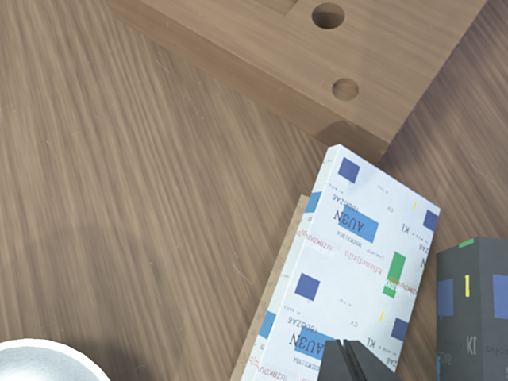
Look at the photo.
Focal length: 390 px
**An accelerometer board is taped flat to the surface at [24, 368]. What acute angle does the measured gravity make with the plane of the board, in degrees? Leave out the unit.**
43

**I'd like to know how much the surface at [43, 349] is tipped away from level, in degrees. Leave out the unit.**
65

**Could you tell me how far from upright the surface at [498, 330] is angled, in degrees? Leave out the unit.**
90

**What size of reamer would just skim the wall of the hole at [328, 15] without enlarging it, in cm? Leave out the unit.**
1.9

